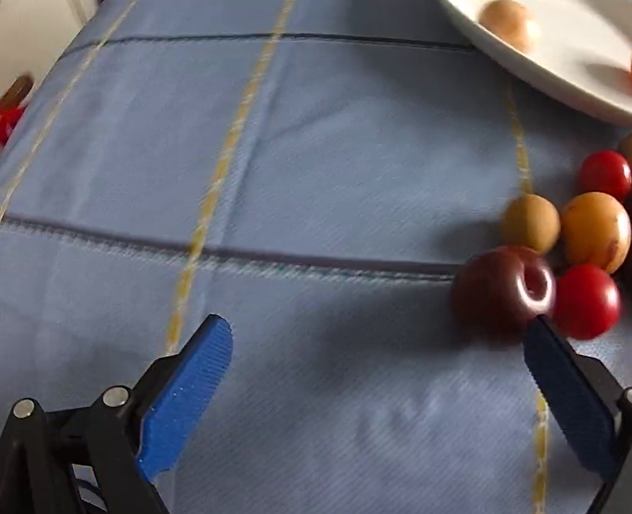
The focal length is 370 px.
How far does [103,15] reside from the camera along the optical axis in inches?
10.23

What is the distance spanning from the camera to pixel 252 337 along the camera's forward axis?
5.90 inches

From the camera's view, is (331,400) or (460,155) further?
(460,155)

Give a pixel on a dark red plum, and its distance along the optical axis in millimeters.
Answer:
[503,294], 116 millimeters

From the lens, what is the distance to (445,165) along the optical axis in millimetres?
175

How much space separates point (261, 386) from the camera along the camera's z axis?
14.2 cm

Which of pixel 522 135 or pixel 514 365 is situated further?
pixel 522 135

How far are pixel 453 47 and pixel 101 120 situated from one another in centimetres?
24.3

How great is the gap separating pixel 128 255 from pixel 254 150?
0.084 metres

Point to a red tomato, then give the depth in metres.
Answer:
(588, 300), 0.117 metres

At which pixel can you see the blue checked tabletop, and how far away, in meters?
[291, 158], 0.183 meters

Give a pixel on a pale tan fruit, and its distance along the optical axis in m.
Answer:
(509, 24), 0.171 m

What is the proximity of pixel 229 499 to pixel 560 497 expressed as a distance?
0.134 meters

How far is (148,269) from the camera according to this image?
165 mm

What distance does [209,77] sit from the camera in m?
0.213

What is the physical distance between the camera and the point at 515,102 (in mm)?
189

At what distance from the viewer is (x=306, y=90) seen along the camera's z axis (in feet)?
0.663

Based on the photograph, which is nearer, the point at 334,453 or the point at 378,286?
the point at 334,453

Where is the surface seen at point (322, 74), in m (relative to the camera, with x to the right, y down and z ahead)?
(0.001, -0.110, 0.207)

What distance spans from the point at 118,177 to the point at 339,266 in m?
0.134

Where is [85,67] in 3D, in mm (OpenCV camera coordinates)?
(-192, -140, 228)
